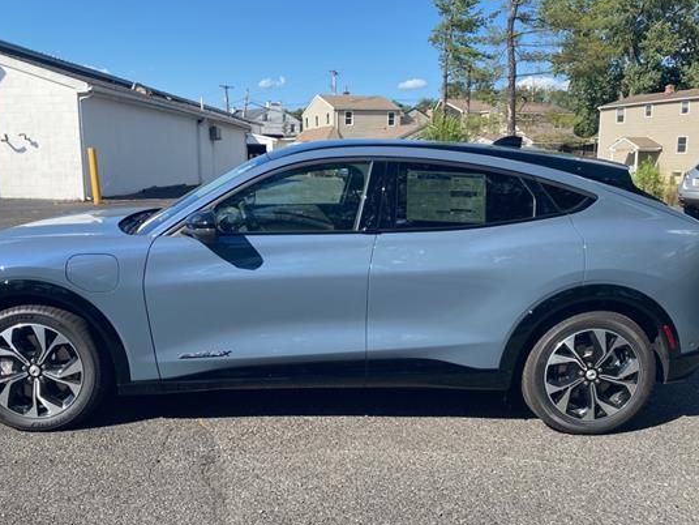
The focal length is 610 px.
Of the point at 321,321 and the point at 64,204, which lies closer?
the point at 321,321

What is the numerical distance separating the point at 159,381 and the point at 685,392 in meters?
3.47

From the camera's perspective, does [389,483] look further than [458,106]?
No

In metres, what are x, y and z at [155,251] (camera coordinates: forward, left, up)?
(3.32, 1.07, 0.06)

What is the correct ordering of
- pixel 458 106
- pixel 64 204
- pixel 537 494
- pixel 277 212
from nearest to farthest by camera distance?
1. pixel 537 494
2. pixel 277 212
3. pixel 64 204
4. pixel 458 106

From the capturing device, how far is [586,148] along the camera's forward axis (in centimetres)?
5527

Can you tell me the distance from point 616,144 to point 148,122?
35.1 metres

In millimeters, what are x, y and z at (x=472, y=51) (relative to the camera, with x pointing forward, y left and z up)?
(36014, -7138, 12236)

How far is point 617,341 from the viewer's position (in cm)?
352

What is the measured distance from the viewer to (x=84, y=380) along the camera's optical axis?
3.35 m

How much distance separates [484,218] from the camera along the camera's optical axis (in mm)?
3512

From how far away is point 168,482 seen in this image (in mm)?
2963

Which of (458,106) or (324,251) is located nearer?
(324,251)

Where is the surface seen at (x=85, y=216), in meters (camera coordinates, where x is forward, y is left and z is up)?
(4.24, 1.87, 0.33)

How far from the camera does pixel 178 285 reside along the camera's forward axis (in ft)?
10.8

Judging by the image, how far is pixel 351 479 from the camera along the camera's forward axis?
3.04 metres

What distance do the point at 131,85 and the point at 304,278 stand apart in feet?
100.0

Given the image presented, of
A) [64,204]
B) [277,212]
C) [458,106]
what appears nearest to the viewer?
[277,212]

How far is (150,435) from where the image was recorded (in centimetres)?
343

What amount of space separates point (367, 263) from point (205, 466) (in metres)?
1.38

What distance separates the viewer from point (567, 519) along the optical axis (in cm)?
276

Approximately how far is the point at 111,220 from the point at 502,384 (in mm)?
2699

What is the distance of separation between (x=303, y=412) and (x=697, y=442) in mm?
2286
